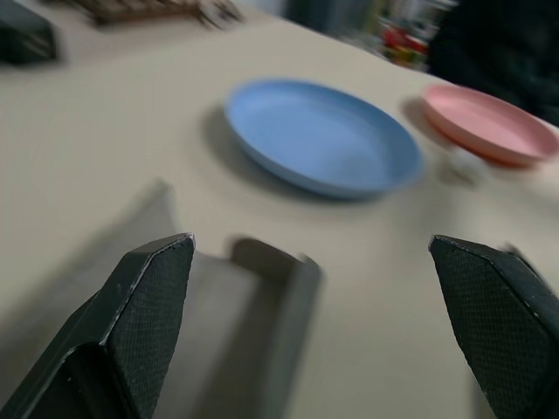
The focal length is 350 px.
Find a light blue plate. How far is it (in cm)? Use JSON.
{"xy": [363, 144], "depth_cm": 35.0}
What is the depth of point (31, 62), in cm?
32.1
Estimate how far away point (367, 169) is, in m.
0.315
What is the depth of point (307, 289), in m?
0.197
